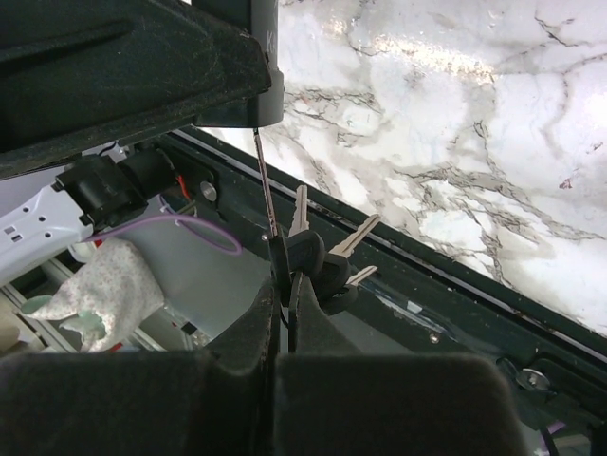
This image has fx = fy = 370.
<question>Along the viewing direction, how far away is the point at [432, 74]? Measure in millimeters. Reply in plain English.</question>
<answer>Depth: 266mm.</answer>
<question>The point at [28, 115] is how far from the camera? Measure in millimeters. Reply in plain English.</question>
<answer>The depth is 94mm.</answer>
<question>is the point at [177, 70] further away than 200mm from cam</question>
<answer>No.</answer>
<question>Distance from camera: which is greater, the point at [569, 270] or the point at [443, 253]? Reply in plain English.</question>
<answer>The point at [443, 253], by depth.</answer>
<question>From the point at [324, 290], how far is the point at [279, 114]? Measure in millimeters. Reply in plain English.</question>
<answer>Close to 69mm.</answer>
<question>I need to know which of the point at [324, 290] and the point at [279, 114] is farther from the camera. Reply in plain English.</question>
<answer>The farther one is the point at [324, 290].</answer>
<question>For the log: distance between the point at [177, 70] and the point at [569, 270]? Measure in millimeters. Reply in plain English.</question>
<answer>About 314mm apart.</answer>
